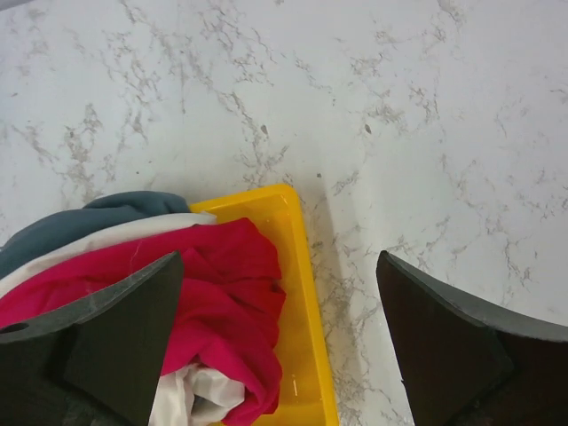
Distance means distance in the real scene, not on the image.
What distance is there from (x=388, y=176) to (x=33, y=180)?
50.7 centimetres

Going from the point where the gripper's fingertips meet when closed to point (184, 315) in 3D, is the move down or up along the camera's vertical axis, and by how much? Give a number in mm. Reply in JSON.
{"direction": "down", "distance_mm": 67}

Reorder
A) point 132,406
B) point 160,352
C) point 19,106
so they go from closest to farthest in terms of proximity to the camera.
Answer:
point 132,406
point 160,352
point 19,106

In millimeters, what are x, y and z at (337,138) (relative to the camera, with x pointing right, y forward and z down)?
(67, 419, -91)

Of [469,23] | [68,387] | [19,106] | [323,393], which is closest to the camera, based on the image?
[68,387]

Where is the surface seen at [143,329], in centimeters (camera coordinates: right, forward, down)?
(-4.4, 10.9, 3.7)

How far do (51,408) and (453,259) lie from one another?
375mm

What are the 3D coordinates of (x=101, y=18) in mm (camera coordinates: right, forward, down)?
(-286, 543, -310)

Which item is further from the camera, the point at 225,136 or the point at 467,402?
the point at 225,136

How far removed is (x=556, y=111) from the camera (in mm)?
370

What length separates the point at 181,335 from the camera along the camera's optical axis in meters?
0.287

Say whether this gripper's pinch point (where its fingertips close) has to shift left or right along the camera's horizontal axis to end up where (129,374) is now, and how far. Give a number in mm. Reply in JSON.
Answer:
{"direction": "left", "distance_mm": 42}

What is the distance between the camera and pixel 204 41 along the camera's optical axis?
490 mm

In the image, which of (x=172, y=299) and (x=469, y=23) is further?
(x=469, y=23)

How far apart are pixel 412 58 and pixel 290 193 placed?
233 millimetres

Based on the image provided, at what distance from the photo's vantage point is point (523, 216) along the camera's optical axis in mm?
359

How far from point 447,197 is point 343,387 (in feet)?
0.769

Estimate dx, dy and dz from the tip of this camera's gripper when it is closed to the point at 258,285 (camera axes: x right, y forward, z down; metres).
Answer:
(-0.023, 0.216, 0.054)

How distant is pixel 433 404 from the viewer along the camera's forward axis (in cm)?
9.5

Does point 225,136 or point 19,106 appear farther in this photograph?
point 19,106

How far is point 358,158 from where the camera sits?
1.343 ft

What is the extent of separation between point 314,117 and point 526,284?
0.965ft

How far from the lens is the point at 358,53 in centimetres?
43.4

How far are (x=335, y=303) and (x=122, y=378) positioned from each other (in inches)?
12.29

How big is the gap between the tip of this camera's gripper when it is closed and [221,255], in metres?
0.213

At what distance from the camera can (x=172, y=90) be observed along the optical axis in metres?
0.487

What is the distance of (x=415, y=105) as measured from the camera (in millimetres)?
406
